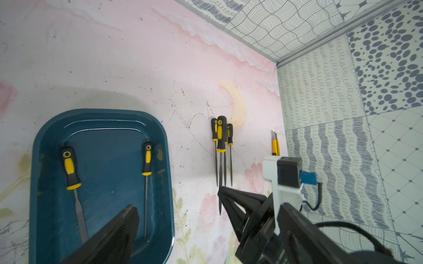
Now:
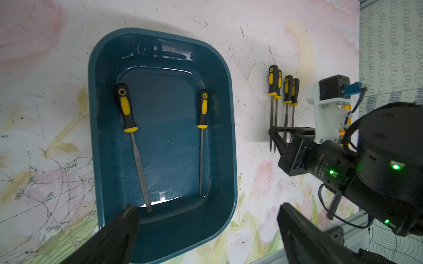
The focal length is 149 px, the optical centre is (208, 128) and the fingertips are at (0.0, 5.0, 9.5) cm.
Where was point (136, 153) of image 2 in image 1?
[78, 207]
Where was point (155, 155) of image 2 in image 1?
[99, 207]
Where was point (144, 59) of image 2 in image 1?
[90, 123]
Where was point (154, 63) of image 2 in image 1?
[101, 125]
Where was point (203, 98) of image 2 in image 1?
[147, 149]
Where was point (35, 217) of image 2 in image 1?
out of view
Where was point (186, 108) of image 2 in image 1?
[132, 158]
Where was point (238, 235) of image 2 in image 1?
out of view
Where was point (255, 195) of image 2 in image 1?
[201, 229]
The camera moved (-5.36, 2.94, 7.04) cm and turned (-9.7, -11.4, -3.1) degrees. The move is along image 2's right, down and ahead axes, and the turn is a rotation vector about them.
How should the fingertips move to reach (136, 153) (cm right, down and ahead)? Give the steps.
Match in image 1: (78, 207)
Lens distortion: small, but non-square pixels can throw off triangulation
Depth by eye ≈ 21.2 cm
Right of the camera ≈ -10.3 cm
Down from the camera ≈ 3.3 cm
Offset = (right, down, depth) - fingertips = (-10.3, 3.3, 21.2) - (0.0, 5.0, 9.5) = (-10.3, -1.7, 11.7) cm
Between the fingers? no
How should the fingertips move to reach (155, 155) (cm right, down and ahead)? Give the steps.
Match in image 1: (99, 207)
Lens distortion: small, but non-square pixels can throw off triangulation
Depth by eye ≈ 22.7 cm
Right of the camera ≈ -8.0 cm
Down from the camera ≈ 3.9 cm
Offset = (right, down, depth) - fingertips = (-8.0, 3.9, 22.7) - (0.0, 5.0, 9.5) = (-8.0, -1.1, 13.2) cm
Between the fingers? no
